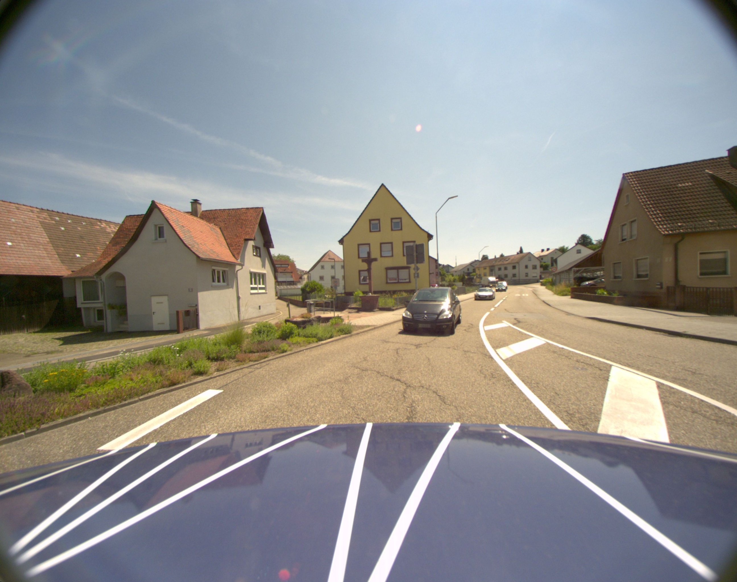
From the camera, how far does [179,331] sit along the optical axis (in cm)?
1329

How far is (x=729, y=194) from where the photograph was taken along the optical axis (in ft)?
48.9

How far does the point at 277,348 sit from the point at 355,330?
12.3 ft

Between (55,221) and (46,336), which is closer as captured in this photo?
(46,336)

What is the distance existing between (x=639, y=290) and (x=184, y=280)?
2861 cm

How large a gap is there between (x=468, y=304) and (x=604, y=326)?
12.2m

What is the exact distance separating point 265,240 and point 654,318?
2580 centimetres

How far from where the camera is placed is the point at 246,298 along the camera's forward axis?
19749mm

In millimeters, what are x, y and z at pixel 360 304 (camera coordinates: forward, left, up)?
(19473, 748, -772)

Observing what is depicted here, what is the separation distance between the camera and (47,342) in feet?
44.1

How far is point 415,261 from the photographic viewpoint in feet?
63.4

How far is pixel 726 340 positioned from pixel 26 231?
35924 mm

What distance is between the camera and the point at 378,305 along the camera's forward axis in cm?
1701

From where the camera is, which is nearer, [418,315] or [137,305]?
[418,315]

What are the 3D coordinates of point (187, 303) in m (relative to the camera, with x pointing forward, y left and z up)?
(14.67, 10.33, -0.55)

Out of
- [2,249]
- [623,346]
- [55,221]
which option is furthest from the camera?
[55,221]

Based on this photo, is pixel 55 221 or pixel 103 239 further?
pixel 103 239

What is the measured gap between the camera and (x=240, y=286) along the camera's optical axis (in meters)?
18.9

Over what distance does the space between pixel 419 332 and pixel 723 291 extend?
13.8 m

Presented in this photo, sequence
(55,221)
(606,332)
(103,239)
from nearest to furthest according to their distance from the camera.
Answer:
(606,332) < (55,221) < (103,239)

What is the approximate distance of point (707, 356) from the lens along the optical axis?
6023mm

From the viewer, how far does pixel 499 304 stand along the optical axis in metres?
22.0

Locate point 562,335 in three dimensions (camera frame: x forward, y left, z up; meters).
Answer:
(8.84, -6.59, -1.41)
